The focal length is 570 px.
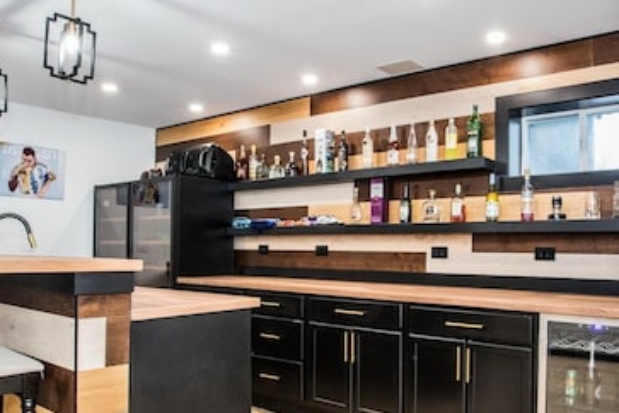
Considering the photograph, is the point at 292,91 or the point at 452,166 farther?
the point at 292,91

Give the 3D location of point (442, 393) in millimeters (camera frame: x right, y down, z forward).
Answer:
(734, 1031, 3059)

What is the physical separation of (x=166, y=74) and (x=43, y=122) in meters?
1.81

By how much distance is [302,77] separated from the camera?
4.37 m

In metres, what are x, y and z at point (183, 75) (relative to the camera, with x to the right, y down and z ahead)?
(-0.93, -0.96, 4.41)

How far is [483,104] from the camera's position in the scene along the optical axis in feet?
12.3

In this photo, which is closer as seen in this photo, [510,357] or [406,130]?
[510,357]

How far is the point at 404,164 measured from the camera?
12.9 ft

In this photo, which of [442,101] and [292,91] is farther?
[292,91]

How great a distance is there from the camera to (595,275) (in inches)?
125

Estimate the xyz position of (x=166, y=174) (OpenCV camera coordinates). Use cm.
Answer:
(-122, -26, 505)

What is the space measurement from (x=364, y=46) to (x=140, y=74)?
1.74 m

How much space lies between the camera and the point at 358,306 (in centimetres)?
346

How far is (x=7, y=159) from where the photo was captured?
526 centimetres

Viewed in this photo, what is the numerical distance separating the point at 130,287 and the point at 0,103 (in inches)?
153

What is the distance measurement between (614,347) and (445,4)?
1907 millimetres

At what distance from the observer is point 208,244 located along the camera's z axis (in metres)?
5.03

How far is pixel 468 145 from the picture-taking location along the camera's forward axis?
3.73 metres

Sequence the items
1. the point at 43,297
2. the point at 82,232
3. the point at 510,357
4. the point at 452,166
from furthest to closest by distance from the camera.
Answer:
the point at 82,232 → the point at 452,166 → the point at 510,357 → the point at 43,297

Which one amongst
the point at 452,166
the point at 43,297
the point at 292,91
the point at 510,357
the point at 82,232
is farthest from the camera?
the point at 82,232

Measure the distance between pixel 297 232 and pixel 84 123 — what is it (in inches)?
102

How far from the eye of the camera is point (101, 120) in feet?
19.4

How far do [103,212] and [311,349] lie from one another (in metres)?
3.00
